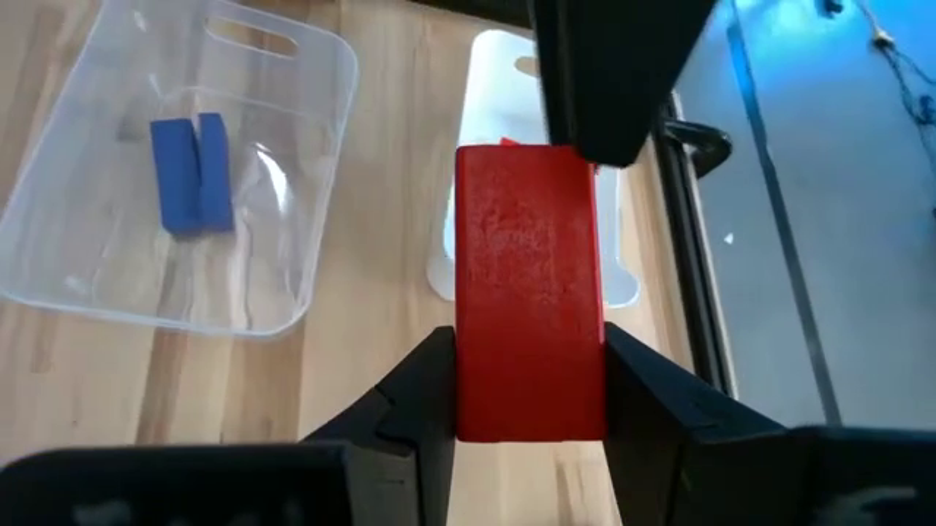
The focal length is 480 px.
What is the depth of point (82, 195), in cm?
29.8
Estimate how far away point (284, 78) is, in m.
0.370
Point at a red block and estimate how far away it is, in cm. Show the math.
Pixel: (528, 279)
Endpoints: (529, 146), (531, 440)
Size in the image = √((531 - 529)² + (440 - 146)²) = 294 px
Physical size ≈ 6.0 cm
Depth = focal length · physical size / size in the image = 480 · 6.0 / 294 = 9.8 cm
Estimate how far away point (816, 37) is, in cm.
243.0
